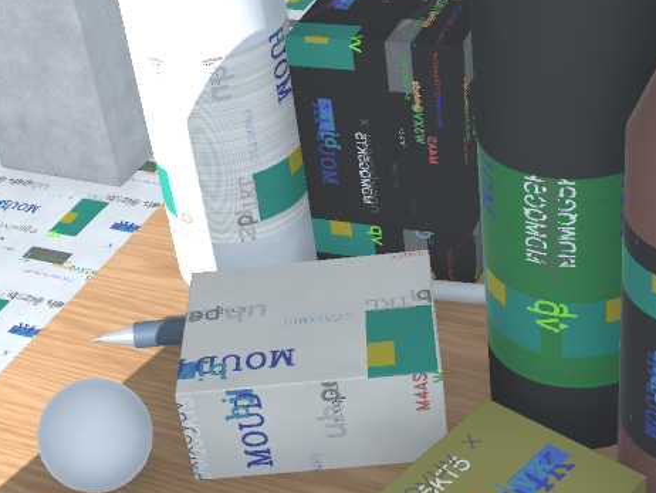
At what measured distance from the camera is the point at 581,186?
55.0cm

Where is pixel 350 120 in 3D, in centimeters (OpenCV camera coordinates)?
(1.2, -6.8, 71.3)

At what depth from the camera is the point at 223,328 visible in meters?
0.65

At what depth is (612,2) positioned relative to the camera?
1.654 feet

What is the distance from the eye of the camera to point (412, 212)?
2.405ft

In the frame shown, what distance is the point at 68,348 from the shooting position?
75.0 centimetres

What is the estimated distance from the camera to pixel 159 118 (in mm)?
716

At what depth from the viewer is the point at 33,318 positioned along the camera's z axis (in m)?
1.88

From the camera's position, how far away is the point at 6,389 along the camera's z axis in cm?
72.6

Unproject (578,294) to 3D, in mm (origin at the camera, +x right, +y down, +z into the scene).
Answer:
(111, 21, 582)

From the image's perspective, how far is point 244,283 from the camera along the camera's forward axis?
68.3cm
